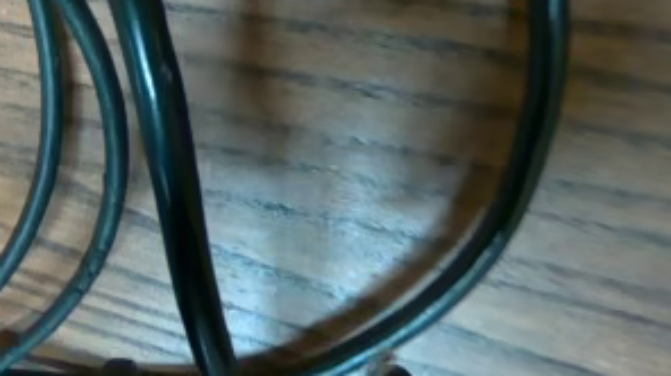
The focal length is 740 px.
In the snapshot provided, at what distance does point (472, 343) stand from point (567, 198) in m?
0.030

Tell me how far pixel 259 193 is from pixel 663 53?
61 millimetres

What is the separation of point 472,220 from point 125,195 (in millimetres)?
56

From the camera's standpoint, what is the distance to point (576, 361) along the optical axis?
12.5 centimetres

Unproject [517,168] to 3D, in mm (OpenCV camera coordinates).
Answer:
(26, -3, 109)

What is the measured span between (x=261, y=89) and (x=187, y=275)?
0.035m

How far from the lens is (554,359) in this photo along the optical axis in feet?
0.411

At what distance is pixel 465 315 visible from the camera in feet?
0.406

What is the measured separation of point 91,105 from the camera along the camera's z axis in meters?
0.114

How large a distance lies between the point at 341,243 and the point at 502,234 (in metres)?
0.025

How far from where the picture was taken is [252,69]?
109mm

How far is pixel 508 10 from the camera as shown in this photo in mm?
101

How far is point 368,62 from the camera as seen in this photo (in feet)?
0.349

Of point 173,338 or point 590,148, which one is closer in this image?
point 590,148

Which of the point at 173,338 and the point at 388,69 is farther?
the point at 173,338

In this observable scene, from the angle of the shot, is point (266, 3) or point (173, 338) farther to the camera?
point (173, 338)

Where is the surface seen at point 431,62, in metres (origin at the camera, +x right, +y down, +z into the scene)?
(0.013, -0.018, 0.105)

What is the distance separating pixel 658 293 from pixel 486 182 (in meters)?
0.032

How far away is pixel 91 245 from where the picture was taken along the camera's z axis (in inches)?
4.84

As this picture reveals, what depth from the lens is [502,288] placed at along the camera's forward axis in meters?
0.121

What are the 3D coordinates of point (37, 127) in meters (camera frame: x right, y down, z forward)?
(-0.049, -0.010, 0.117)
